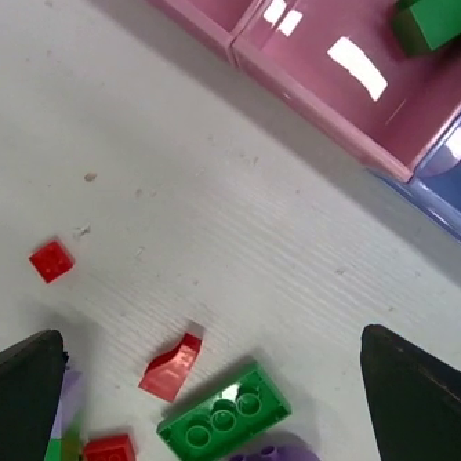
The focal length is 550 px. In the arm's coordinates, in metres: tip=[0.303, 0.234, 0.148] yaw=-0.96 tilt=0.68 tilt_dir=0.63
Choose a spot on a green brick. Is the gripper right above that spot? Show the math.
Green brick: at (207, 431)
Going straight down, the gripper lands at: (226, 259)
Offset right in the image ≈ -0.011 m
Offset up in the image ≈ -0.089 m
Image right, in the arm's axes = (cos(yaw), sin(yaw)) = (cos(-0.96), sin(-0.96)) = (0.574, -0.819)
Image up, in the arm's axes = (-sin(yaw), cos(yaw)) = (0.819, 0.574)
Move = offset right × image right + offset up × image up = -0.011 × (0.574, -0.819) + (-0.089) × (0.819, 0.574) = (-0.079, -0.042) m
Goal = tip + move = (0.303, 0.234) + (-0.079, -0.042) = (0.224, 0.192) m
Distance to move = √((-0.079)² + (-0.042)²) = 0.089 m
Lined up (within 0.02 m)? 0.089 ≥ 0.02, so no
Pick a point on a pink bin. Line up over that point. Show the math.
Pink bin: at (290, 6)
Going straight down, the gripper lands at: (226, 259)
Offset right in the image ≈ 0.030 m
Offset up in the image ≈ 0.113 m
Image right, in the arm's axes = (cos(yaw), sin(yaw)) = (cos(-0.96), sin(-0.96)) = (0.574, -0.819)
Image up, in the arm's axes = (-sin(yaw), cos(yaw)) = (0.819, 0.574)
Move = offset right × image right + offset up × image up = 0.030 × (0.574, -0.819) + 0.113 × (0.819, 0.574) = (0.110, 0.040) m
Goal = tip + move = (0.303, 0.234) + (0.110, 0.040) = (0.413, 0.274) m
Distance to move = √(0.110² + 0.040²) = 0.117 m
Lined up before moving (within 0.02 m)? 0.117 ≥ 0.02, so no
